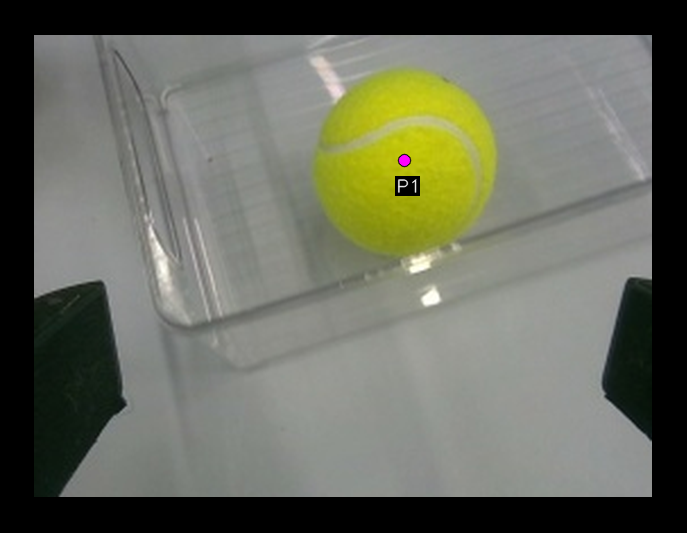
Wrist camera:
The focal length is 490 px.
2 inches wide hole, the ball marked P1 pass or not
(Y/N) N
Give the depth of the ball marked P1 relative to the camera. approximately 7 inches
